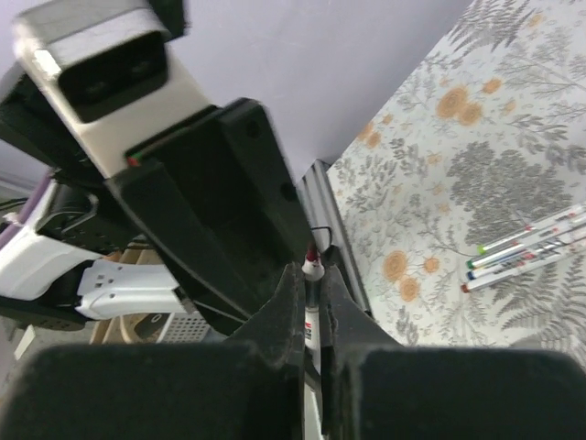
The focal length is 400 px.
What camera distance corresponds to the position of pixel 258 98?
64.1 cm

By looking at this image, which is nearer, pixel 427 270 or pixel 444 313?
pixel 444 313

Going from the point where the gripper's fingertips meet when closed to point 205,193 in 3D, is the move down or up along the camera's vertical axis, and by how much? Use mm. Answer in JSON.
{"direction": "up", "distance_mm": 31}

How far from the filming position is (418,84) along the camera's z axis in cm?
56.7

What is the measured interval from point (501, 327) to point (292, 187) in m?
0.271

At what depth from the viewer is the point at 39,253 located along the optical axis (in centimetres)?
34.5

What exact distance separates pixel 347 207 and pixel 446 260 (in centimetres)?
21.4

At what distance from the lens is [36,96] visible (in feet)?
0.667

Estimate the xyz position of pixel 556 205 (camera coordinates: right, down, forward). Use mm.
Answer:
(237, -13, 341)

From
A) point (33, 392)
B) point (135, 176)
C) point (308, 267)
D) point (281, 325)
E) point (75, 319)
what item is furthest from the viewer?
point (75, 319)

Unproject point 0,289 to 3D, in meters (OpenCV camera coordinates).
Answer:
(-0.289, 0.069, 0.408)

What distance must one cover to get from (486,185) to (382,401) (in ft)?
1.414

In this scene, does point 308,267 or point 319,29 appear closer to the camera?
point 308,267

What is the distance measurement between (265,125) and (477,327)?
30.1 centimetres

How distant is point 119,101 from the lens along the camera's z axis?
16.7 cm

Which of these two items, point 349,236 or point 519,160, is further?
point 349,236

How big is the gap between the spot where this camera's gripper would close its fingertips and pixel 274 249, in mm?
47

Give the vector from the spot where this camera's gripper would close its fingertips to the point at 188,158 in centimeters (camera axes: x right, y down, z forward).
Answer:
(-5.4, -4.6, 2.7)

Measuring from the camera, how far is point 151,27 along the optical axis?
0.143 meters

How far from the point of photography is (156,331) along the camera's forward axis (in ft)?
2.563

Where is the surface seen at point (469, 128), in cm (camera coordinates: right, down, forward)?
(20.9, -10.8, 45.8)

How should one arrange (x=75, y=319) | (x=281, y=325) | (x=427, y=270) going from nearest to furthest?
(x=281, y=325)
(x=427, y=270)
(x=75, y=319)

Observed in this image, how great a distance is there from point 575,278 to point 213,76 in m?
0.531

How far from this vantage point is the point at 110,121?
169 millimetres

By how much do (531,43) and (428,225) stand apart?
0.758 ft

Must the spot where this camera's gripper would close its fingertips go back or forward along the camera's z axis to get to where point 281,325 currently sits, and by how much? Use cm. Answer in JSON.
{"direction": "back", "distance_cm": 6.2}

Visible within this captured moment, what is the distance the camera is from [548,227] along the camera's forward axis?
0.333 meters
